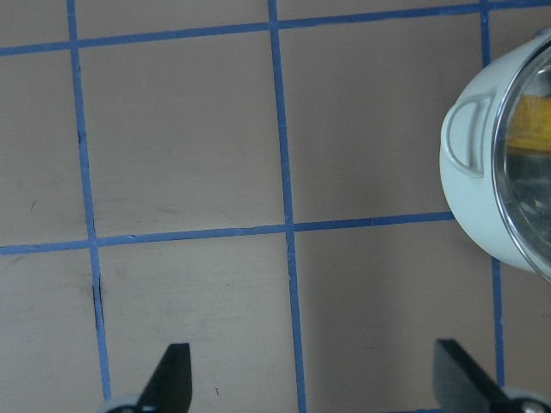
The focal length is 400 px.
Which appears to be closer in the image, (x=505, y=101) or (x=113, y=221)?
(x=505, y=101)

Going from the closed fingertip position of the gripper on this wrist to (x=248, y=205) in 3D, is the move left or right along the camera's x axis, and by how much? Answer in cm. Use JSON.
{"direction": "left", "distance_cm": 4.9}

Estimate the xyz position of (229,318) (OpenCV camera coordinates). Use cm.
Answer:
(-6.0, 13.7, 48.2)

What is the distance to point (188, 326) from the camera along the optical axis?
1.587 feet

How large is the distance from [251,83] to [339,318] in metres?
0.30

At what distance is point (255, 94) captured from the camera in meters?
0.47

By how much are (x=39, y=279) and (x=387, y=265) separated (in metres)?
0.42

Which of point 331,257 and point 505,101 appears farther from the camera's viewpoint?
point 331,257

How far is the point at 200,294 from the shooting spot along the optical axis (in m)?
0.48

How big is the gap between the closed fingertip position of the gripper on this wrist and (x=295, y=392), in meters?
0.36

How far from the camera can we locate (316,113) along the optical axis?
1.531ft

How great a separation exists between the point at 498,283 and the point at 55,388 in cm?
55.4

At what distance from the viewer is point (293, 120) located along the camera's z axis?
46.8 cm

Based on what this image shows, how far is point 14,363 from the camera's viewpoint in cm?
49.3

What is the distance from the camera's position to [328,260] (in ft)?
1.56

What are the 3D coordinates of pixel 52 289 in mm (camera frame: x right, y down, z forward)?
(-277, 103, 487)

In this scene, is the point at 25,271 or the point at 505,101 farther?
the point at 25,271

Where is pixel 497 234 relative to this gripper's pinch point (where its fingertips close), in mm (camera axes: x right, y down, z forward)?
(185, -33, 199)

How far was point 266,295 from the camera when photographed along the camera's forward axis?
47.9 centimetres

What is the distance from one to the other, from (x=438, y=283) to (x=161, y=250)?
1.092 ft

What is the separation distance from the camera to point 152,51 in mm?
469

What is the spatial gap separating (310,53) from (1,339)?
20.26 inches

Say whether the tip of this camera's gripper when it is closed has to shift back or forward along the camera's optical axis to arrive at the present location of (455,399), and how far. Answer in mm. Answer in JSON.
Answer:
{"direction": "back", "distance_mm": 33}

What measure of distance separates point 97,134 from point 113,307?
8.28 inches

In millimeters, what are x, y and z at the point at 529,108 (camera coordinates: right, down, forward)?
(230, -89, 365)
